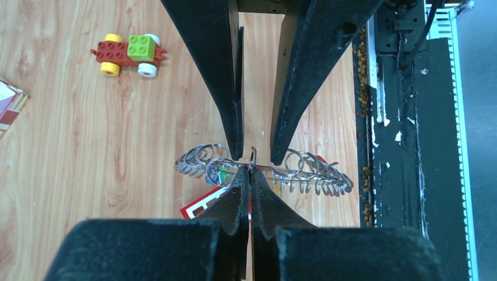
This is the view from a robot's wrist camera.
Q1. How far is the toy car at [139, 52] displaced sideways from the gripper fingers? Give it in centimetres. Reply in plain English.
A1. Seen from the wrist camera, the toy car at [139, 52] is offset from the fingertips by 16.6 cm left.

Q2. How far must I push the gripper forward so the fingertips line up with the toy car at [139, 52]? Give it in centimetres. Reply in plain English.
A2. Along the tool axis, the toy car at [139, 52] sits beyond the tool tip by 25.3 cm.

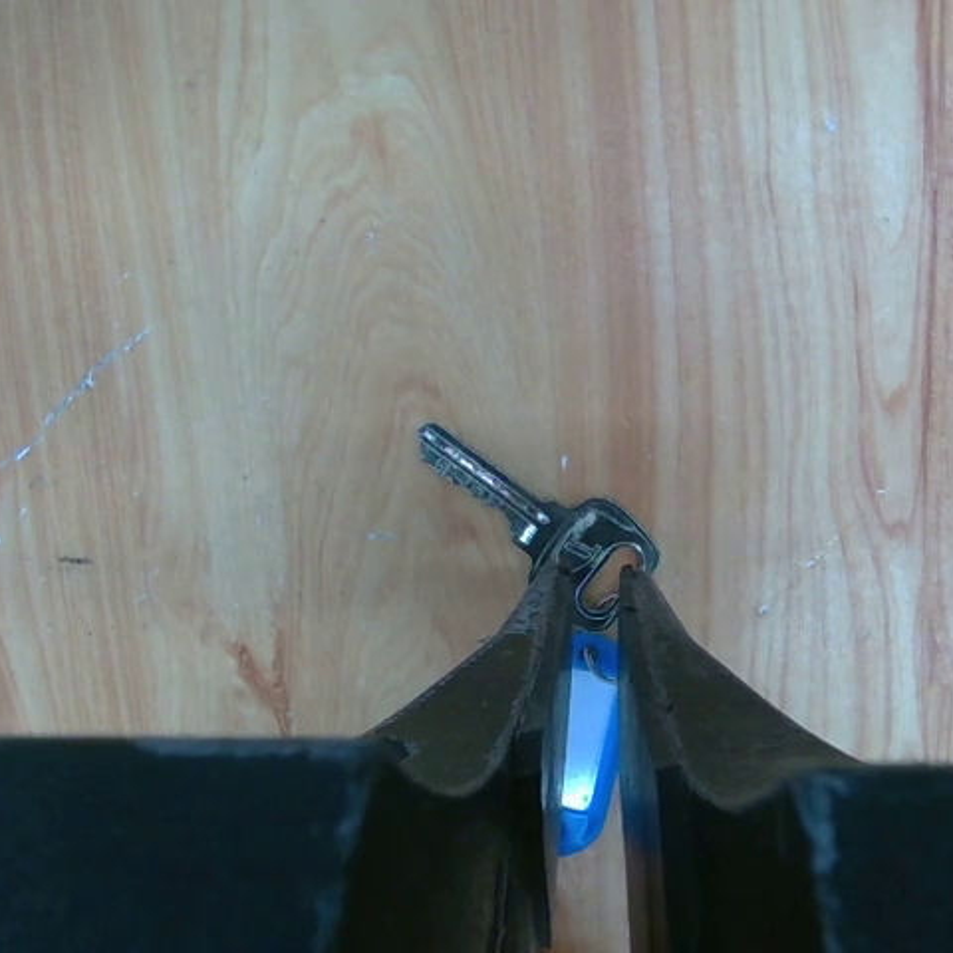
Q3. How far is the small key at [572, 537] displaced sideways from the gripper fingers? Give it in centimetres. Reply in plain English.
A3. Seen from the wrist camera, the small key at [572, 537] is offset from the fingertips by 0.4 cm left.

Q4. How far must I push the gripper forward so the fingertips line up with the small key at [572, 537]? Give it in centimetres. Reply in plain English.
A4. Along the tool axis, the small key at [572, 537] sits beyond the tool tip by 1.6 cm.

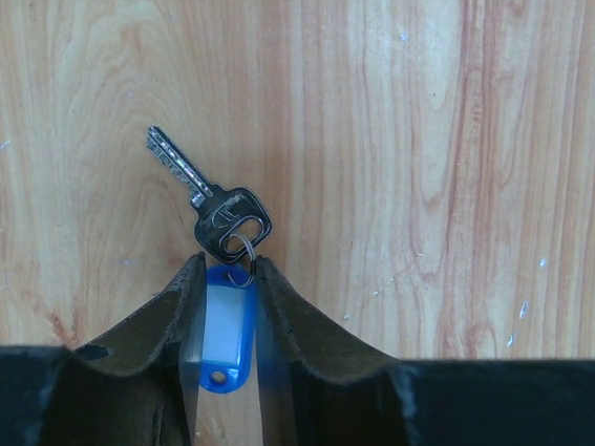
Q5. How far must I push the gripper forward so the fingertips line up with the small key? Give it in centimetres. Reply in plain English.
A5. Along the tool axis, the small key sits beyond the tool tip by 1.5 cm.

